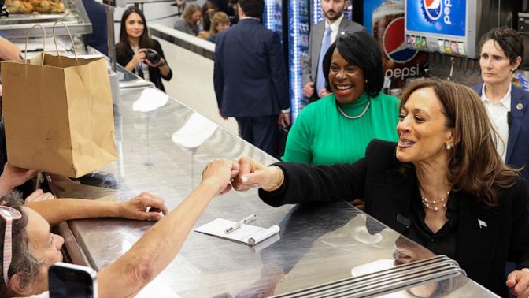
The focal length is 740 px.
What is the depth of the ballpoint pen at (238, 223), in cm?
193.8
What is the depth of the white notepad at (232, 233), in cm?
188.7
